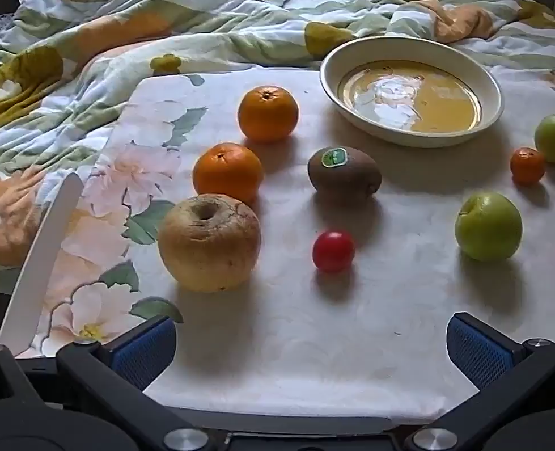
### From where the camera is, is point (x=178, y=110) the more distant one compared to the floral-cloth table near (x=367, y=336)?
Yes

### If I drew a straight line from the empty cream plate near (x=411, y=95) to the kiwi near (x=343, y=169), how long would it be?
17.7 cm

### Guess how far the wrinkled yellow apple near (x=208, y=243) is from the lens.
26.5 cm

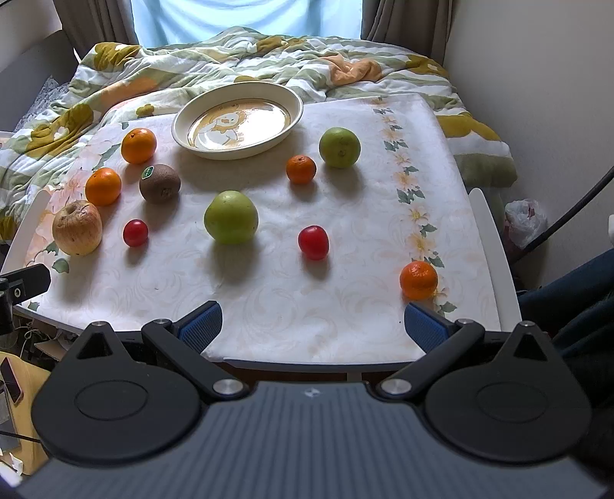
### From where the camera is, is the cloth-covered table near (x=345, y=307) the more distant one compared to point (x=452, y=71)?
No

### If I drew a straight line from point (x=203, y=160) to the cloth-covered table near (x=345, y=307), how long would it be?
27.6 cm

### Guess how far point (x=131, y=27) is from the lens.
101.0 cm

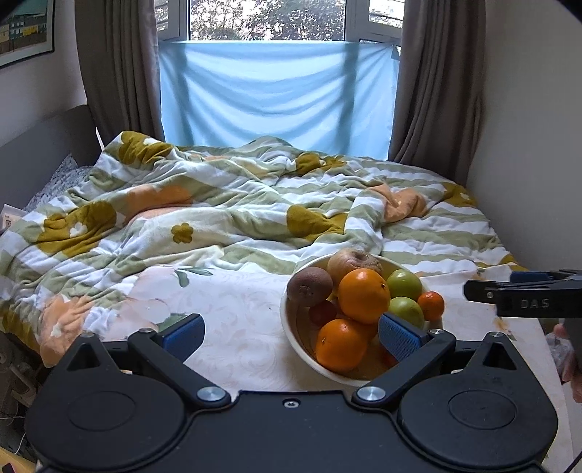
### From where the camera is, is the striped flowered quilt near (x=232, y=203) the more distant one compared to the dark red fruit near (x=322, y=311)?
Yes

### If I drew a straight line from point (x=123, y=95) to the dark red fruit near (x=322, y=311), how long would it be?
146.9 cm

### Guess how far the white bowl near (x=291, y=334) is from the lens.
27.8 cm

